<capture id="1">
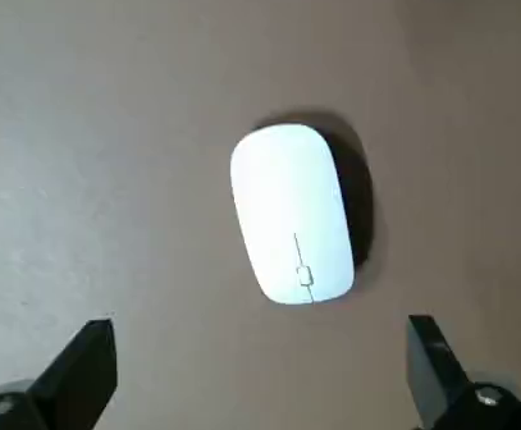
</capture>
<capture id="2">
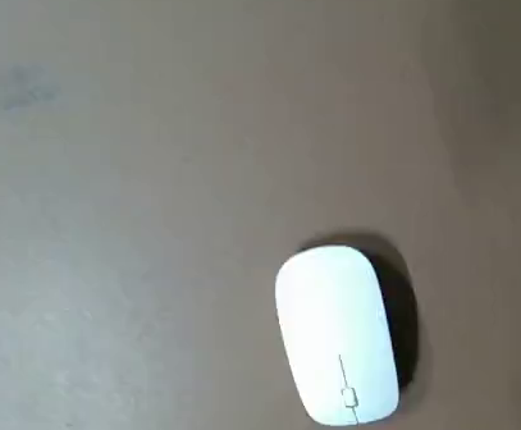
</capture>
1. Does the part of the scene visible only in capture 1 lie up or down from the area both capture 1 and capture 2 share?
down
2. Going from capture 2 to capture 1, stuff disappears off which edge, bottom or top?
top
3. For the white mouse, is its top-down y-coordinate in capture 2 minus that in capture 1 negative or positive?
positive
